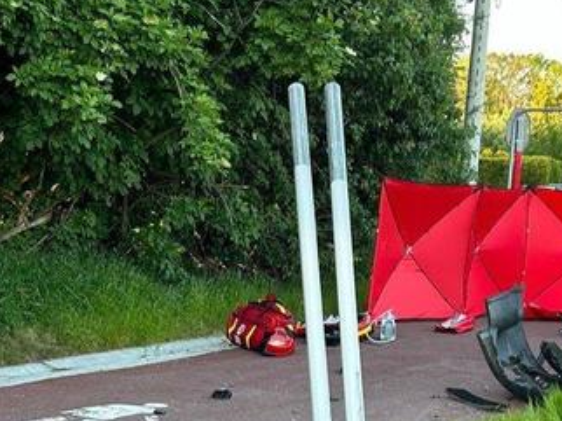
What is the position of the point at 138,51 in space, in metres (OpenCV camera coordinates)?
(-1.30, -1.45, 9.24)

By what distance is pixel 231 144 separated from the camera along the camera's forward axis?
9.97 meters

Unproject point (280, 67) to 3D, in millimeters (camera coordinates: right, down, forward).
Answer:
(-4, -1541, 10833)

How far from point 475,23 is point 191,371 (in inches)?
450

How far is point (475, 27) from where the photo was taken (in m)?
18.1

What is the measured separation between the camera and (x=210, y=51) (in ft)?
36.6

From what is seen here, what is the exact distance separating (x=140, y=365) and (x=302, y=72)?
12.4ft

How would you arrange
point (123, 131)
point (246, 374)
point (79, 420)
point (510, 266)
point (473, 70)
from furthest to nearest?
point (473, 70) → point (510, 266) → point (123, 131) → point (246, 374) → point (79, 420)

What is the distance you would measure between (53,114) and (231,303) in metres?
3.38

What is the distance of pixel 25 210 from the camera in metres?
10.4

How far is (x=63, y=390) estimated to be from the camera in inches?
302

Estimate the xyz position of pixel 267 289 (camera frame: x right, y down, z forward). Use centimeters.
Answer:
(-16, 98, 1227)

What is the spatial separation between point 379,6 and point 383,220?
2.49 m

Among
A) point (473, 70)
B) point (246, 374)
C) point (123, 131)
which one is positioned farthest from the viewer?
point (473, 70)

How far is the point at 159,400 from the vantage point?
7408mm

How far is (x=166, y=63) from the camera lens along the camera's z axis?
9528 mm

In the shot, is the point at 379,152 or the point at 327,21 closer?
the point at 327,21

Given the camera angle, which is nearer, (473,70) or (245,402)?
(245,402)

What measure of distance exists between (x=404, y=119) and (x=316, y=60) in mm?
3894

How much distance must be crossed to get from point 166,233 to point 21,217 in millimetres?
1528

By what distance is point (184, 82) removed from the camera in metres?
9.72

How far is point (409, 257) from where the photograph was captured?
12.0 metres

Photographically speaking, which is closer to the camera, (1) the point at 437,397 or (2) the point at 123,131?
(1) the point at 437,397
